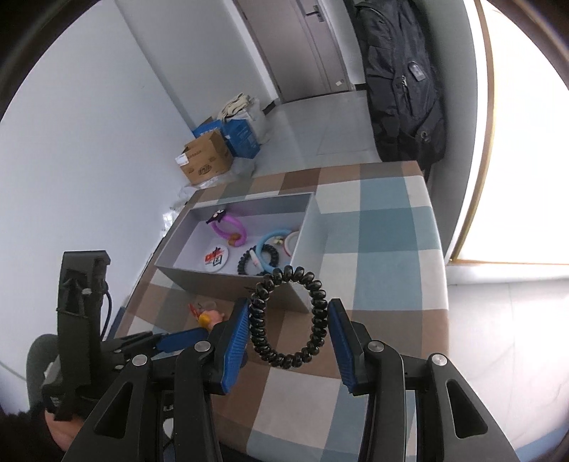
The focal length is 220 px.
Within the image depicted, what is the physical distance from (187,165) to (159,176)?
0.580 ft

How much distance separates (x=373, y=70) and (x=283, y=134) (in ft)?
4.537

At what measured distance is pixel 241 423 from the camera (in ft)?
0.474

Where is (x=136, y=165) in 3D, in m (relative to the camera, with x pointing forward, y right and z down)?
(0.883, -0.809, -0.429)

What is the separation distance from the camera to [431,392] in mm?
50

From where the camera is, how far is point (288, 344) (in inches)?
7.28

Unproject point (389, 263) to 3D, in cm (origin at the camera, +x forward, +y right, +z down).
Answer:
(19.7, 9.6, 1.6)

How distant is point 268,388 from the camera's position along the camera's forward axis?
16.2 centimetres

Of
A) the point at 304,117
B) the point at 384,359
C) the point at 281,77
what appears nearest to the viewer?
the point at 384,359

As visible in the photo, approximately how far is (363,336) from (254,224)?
0.690 feet

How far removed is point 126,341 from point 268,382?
143mm

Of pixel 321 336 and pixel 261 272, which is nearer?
pixel 321 336

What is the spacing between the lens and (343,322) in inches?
3.71

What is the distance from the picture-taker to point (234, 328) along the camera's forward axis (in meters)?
0.088

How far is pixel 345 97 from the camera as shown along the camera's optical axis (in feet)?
5.809

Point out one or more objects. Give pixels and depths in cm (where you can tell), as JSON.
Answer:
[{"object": "black backpack", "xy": [402, 81], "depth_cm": 27.0}, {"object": "black spiral hair tie", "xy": [317, 309]}]

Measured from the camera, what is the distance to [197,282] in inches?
8.57

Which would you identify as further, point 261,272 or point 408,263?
point 261,272
